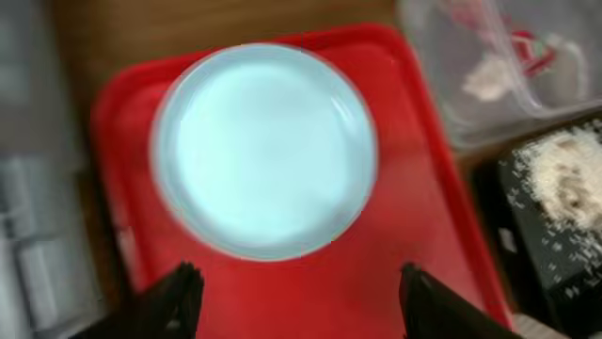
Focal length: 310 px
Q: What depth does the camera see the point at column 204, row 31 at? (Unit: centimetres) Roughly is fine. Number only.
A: 28
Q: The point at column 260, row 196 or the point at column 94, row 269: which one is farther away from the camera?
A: point at column 260, row 196
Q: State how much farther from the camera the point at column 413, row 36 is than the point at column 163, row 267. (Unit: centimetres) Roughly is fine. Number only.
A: 8
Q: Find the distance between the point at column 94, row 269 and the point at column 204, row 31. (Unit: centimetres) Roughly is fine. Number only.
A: 22
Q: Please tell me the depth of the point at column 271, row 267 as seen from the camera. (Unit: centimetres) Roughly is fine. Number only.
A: 26
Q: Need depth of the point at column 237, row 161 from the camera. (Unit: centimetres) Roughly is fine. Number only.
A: 26
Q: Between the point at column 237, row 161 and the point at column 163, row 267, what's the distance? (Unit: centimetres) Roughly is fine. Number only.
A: 10
